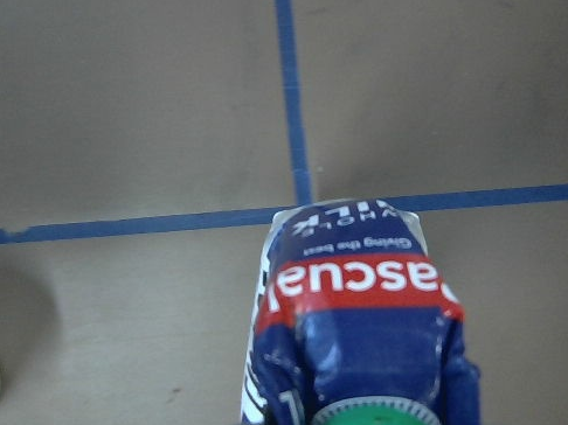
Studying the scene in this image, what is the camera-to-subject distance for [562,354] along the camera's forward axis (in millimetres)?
336

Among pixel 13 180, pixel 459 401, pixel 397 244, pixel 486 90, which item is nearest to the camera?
pixel 459 401

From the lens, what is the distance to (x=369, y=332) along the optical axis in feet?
0.402

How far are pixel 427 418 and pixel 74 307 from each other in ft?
0.943

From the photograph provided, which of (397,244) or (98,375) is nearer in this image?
(397,244)

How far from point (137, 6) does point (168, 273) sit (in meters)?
0.163

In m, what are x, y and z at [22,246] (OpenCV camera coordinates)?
(-0.164, 0.022, 0.347)

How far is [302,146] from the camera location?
329 mm

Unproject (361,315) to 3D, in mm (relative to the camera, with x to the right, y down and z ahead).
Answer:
(18, 24, 125)

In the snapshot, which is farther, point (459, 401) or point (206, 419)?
point (206, 419)

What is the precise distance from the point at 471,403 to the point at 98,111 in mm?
283

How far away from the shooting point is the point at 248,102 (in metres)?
0.327

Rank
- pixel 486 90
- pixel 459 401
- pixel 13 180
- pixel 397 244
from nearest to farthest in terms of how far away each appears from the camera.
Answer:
1. pixel 459 401
2. pixel 397 244
3. pixel 486 90
4. pixel 13 180

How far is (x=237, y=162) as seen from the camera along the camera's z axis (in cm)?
33.2

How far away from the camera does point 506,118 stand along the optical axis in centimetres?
32.0

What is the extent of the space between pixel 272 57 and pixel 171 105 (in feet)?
0.223

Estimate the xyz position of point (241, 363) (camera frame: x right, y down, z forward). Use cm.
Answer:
(-2.7, 9.6, 34.9)

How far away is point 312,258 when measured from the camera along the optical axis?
0.144m

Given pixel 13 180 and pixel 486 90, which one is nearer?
pixel 486 90

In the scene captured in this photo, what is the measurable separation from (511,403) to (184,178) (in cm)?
25.0

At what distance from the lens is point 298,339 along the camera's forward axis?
0.128 meters

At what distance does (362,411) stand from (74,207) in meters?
0.275

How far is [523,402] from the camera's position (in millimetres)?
341
